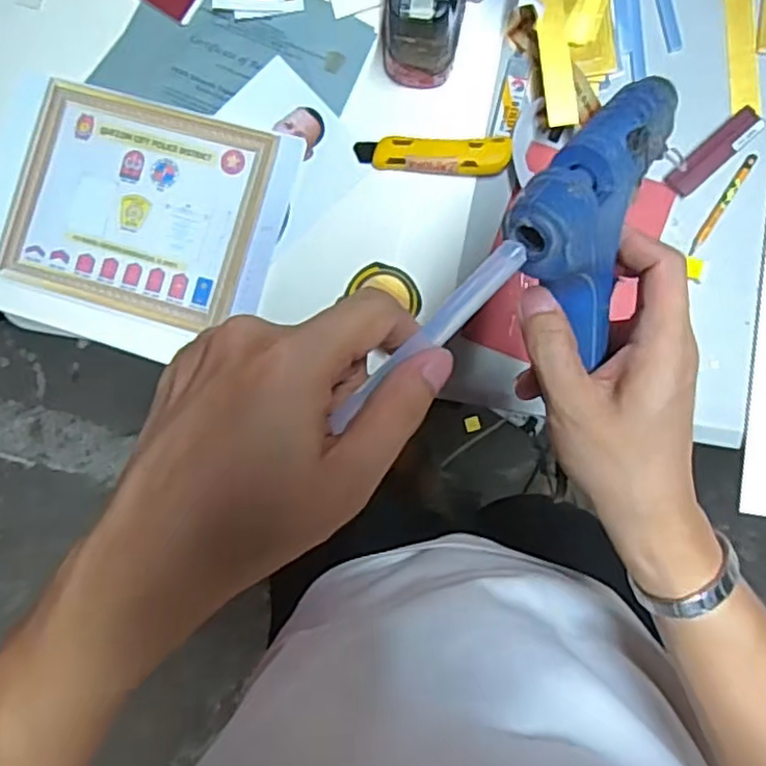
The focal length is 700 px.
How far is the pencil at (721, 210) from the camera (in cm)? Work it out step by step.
Edges: (755, 153), (689, 255)
Actual size across the line of sight ≈ 10.9 cm
Size in the image = √((755 − 689)² + (255 − 153)²) = 121 px
Depth = focal length × actual size / size in the image = 700 × 10.9 / 121 = 63.1 cm
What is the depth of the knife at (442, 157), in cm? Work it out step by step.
Edges: (355, 156), (512, 156)
Actual size across the line of sight ≈ 14.5 cm
Size in the image = 512 − 355 = 157 px
Depth = focal length × actual size / size in the image = 700 × 14.5 / 157 = 64.6 cm
